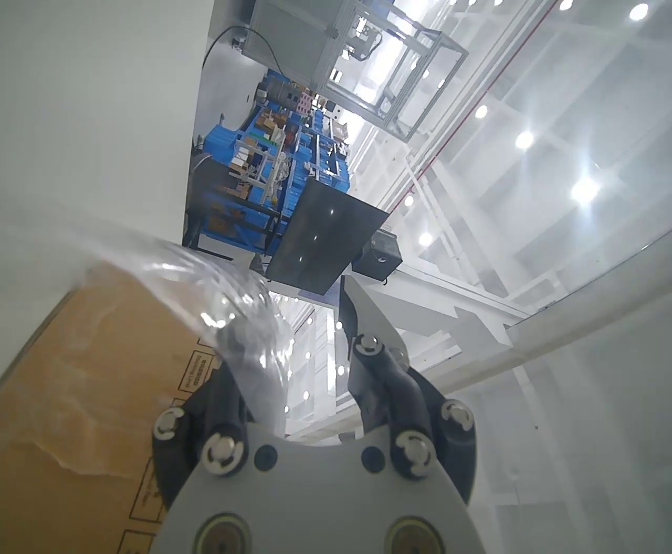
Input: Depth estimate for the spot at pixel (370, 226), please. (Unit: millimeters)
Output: Its depth is about 2396 millimeters.
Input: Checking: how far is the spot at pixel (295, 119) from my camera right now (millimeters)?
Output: It's roughly 4811 millimeters from the lens.
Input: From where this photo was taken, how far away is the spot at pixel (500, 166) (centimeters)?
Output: Close to 442.8 centimeters.
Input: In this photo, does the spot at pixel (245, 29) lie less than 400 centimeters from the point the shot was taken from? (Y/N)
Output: Y.
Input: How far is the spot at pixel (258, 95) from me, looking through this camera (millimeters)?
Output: Roughly 4178 millimeters.
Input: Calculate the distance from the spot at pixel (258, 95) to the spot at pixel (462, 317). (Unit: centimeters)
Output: Straight line: 521.5 centimeters.
